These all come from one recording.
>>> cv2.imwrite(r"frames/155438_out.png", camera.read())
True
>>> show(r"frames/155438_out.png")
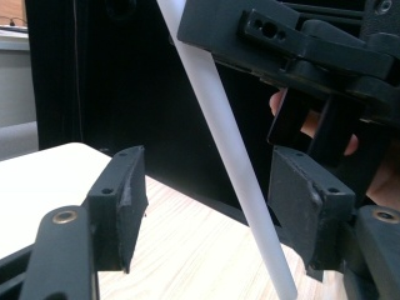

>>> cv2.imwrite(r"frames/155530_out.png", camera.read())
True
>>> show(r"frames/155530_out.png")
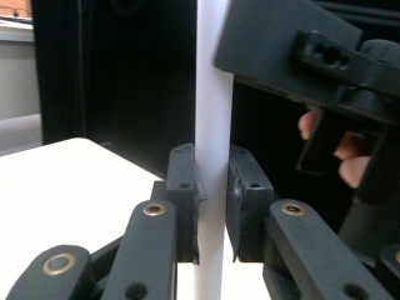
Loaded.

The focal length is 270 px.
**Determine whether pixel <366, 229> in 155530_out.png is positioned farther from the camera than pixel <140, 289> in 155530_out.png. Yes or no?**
Yes

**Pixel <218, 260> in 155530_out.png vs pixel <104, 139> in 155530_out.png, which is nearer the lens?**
Pixel <218, 260> in 155530_out.png

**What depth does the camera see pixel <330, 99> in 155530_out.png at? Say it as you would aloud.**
Three inches

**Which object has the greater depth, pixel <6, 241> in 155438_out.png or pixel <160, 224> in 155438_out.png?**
Pixel <160, 224> in 155438_out.png

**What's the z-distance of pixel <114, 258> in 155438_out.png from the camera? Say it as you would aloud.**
Three inches

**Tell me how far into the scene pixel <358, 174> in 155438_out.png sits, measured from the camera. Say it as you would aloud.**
Six inches

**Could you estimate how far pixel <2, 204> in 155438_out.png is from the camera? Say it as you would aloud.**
Fourteen inches

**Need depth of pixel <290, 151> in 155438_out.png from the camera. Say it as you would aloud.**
Four inches

